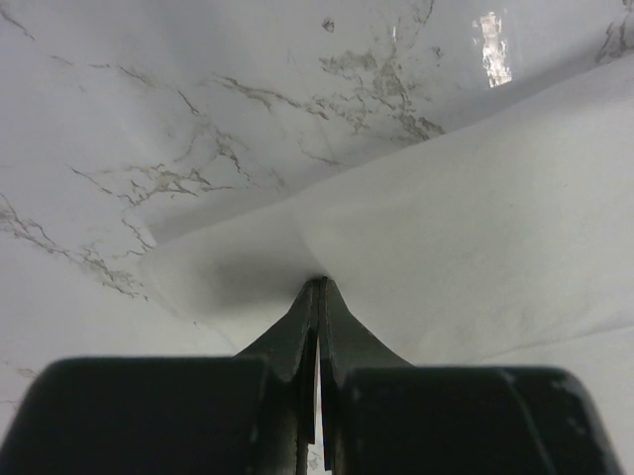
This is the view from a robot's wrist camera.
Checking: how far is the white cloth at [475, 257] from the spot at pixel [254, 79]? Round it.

Around 10 cm.

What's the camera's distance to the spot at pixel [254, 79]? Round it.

Approximately 11 cm.

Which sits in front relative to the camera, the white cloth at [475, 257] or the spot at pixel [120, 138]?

It looks like the spot at pixel [120, 138] is nearer.

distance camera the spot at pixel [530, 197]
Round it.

I'd estimate 13 cm.

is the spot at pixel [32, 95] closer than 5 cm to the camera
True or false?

False

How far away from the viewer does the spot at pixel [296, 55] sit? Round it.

Roughly 11 cm.

